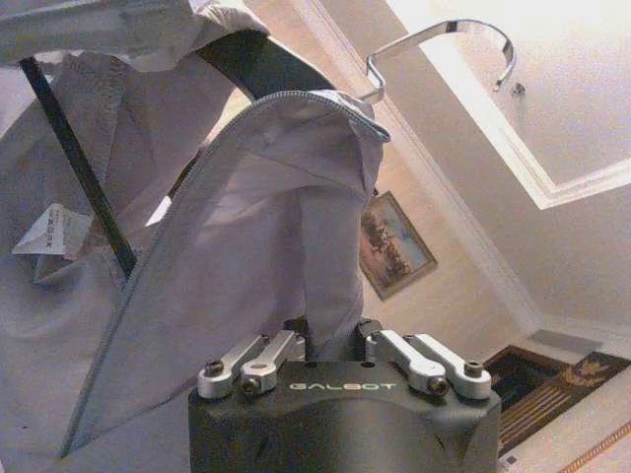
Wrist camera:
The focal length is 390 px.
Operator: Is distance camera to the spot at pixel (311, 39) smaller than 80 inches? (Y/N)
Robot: N
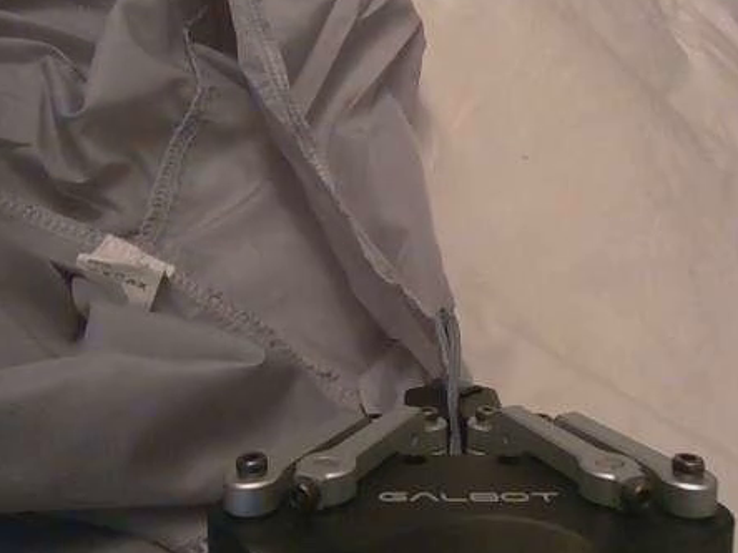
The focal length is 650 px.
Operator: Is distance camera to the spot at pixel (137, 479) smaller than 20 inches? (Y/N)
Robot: Y
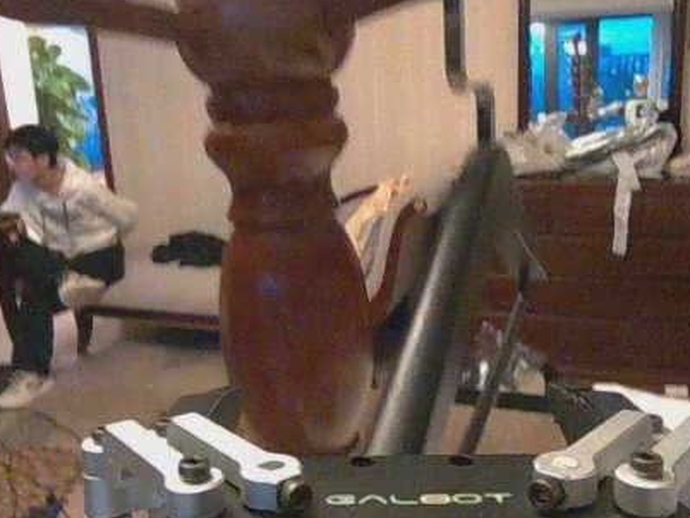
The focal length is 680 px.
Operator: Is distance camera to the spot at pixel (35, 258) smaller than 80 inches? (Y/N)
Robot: N
